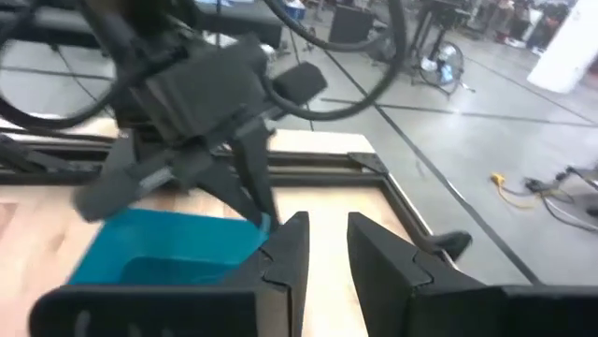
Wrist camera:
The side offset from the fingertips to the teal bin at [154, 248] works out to 172 millimeters left.
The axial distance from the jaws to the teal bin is 184 millimeters.
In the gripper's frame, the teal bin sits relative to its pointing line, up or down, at 141 millimeters down.
